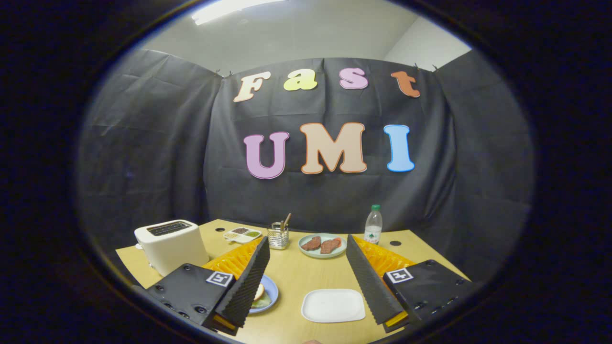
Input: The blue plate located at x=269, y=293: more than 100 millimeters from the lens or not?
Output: yes
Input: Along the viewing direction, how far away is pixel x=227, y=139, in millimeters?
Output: About 1006 millimeters from the camera.
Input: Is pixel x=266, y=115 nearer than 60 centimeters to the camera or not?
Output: no
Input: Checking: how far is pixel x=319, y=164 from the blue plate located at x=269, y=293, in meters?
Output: About 0.78 meters.
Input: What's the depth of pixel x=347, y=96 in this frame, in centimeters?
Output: About 89 centimeters.
